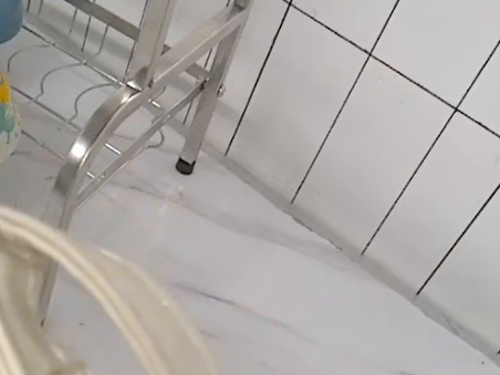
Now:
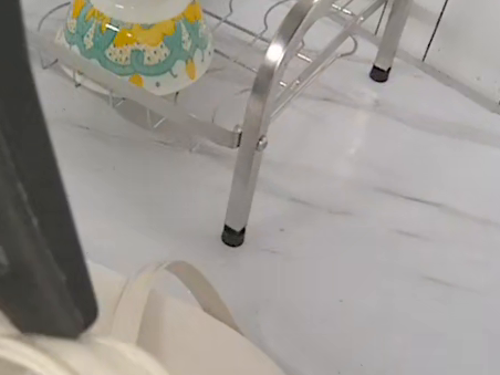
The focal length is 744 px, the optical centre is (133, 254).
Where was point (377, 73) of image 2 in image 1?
[183, 166]
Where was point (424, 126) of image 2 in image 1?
[223, 223]
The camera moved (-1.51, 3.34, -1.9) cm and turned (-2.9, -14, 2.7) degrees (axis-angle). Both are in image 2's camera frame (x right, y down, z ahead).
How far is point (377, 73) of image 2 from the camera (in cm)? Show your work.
In image 1: (183, 166)
Lens distortion: small, but non-square pixels can throw off triangulation
Estimated depth ≈ 62.6 cm
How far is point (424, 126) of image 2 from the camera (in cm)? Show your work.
In image 1: (223, 223)
Lens distortion: small, but non-square pixels can throw off triangulation
Estimated depth ≈ 59.3 cm
